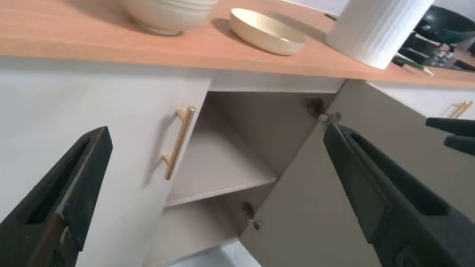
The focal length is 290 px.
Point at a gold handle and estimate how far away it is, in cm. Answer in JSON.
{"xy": [186, 113], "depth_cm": 40.9}
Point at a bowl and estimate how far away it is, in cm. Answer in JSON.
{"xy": [274, 37], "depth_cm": 42.6}
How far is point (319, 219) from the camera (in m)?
0.767
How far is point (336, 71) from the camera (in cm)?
51.2
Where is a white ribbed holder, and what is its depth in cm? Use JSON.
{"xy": [385, 10], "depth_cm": 54.4}
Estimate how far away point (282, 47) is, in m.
0.440
